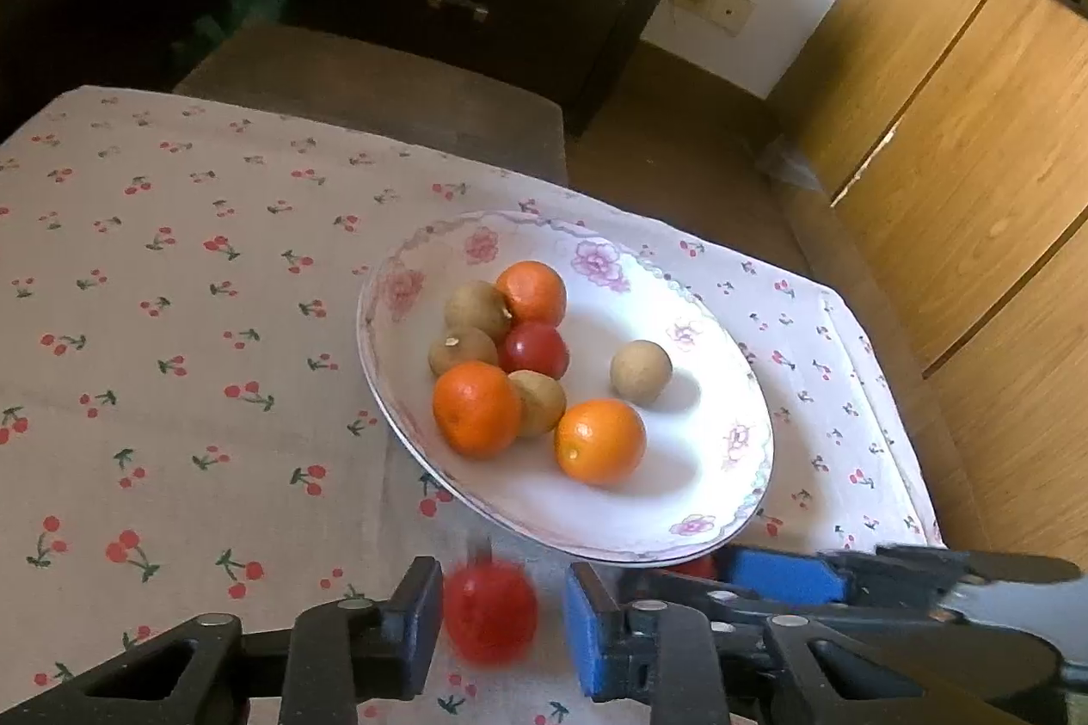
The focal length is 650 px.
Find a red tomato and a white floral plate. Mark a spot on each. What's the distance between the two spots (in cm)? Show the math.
Red tomato: at (532, 346), depth ~ 25.9 cm
White floral plate: at (699, 482), depth ~ 26.9 cm
Offset across the image ~ 9.2 cm
Depth offset = 26.9 - 25.9 = 1.0 cm
Total distance = sqrt(offset across the image**2 + depth offset**2) = sqrt(9.2**2 + 1.0**2) = 9.3 cm
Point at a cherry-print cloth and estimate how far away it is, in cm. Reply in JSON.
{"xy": [102, 415], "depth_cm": 19.9}
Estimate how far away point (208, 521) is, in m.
0.196
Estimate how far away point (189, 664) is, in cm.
7.7
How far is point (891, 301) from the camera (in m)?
0.869
